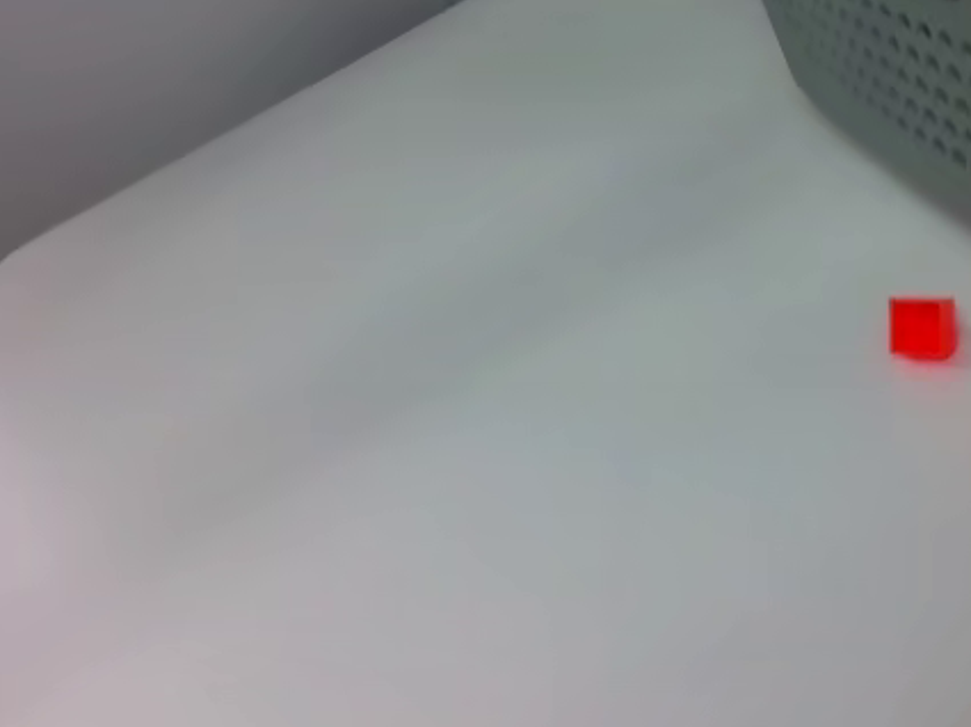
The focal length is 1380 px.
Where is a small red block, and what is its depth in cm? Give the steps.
Pixel: (919, 323)
Endpoints: (889, 329), (956, 329)
Size in pixels = 956 - 889 = 67 px
Real size ≈ 1.8 cm
Distance from the camera = focal length · real size / size in pixels = 1380 · 1.8 / 67 = 37.1 cm
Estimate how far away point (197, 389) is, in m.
0.543
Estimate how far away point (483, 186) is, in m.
0.581
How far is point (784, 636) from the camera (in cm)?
33.3
